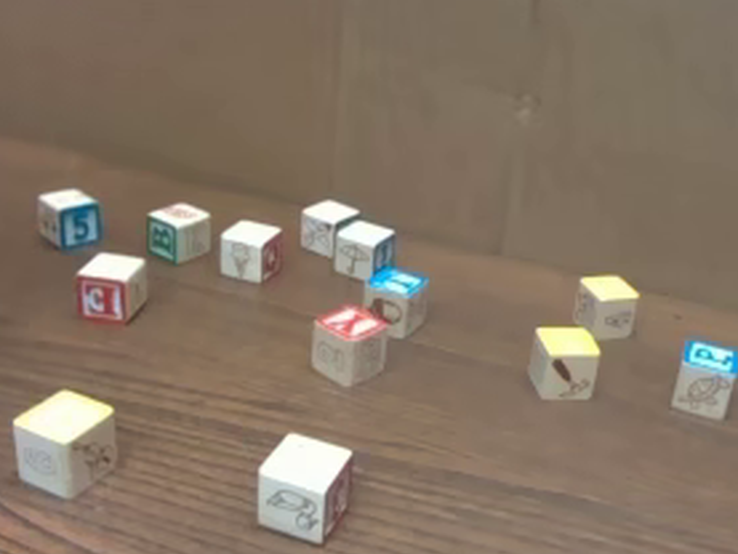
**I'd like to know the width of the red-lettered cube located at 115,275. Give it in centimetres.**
About 3.8 cm.

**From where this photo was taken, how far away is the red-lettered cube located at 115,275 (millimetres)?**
About 494 mm.

